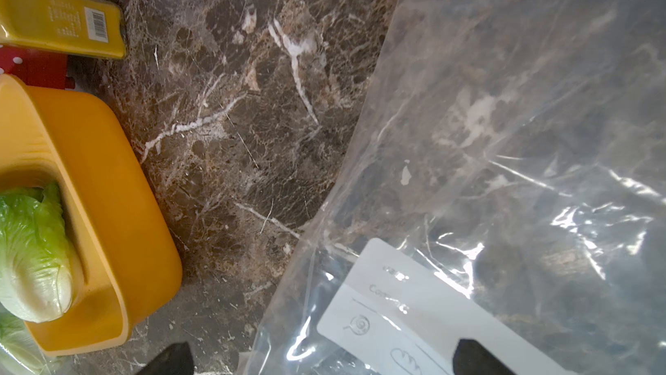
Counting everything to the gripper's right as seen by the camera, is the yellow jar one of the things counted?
No.
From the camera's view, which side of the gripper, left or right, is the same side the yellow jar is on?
Left.
